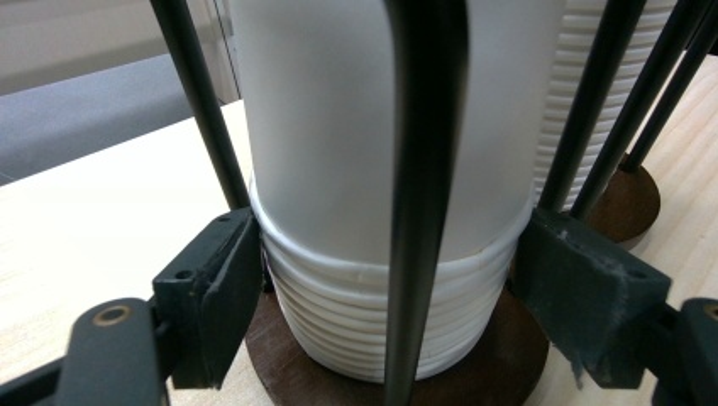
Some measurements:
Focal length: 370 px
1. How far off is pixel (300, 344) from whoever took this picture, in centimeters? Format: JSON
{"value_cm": 12}
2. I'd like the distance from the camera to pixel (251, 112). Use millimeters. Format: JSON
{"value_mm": 64}
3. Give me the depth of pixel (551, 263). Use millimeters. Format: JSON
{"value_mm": 79}
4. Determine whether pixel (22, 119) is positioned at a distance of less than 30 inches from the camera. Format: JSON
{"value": false}
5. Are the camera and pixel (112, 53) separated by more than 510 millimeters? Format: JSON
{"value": true}
